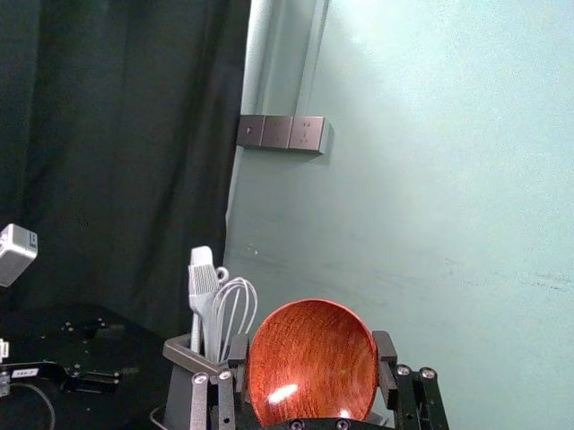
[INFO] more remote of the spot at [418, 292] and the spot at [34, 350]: the spot at [418, 292]
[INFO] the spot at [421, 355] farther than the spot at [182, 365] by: 0.416 m
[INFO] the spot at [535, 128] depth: 0.681 m
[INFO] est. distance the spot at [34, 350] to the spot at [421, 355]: 0.699 m
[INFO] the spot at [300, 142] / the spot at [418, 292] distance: 0.446 m
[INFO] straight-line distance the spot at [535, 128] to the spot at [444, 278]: 0.345 m
